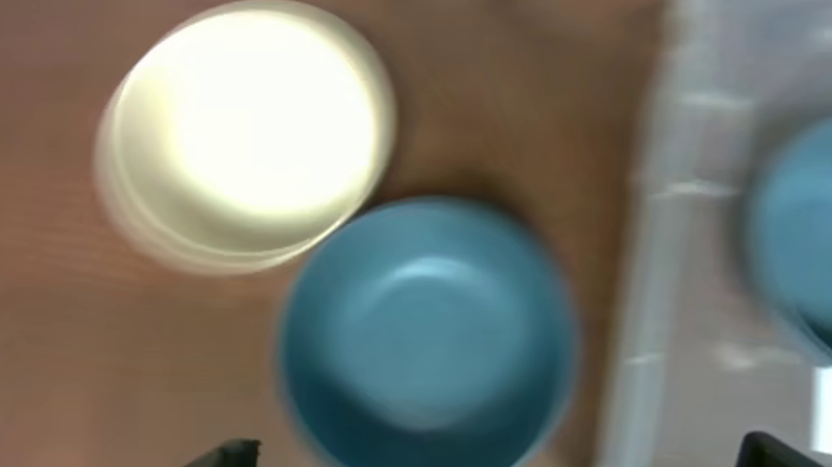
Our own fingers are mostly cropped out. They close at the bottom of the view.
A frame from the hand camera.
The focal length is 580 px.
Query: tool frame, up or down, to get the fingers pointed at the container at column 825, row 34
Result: up
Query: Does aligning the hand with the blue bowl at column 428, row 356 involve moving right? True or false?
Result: false
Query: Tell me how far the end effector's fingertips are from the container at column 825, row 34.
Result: 35.0 centimetres
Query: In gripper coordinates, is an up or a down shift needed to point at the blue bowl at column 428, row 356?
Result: down
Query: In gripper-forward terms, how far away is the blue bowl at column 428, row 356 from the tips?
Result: 24.9 centimetres
